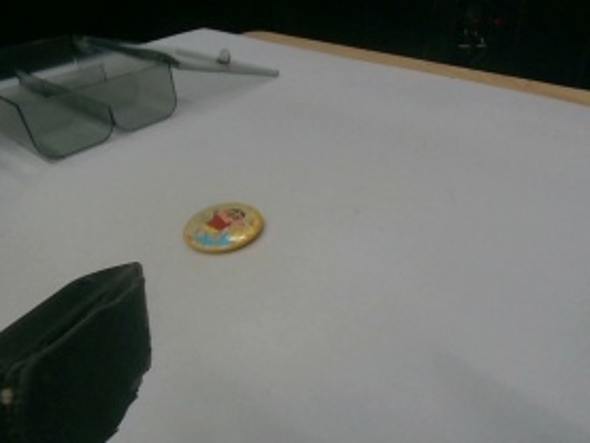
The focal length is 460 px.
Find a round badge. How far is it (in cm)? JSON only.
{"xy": [224, 228], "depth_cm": 25.7}
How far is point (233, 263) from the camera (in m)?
0.242
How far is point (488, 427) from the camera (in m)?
0.164
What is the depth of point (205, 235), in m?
0.255
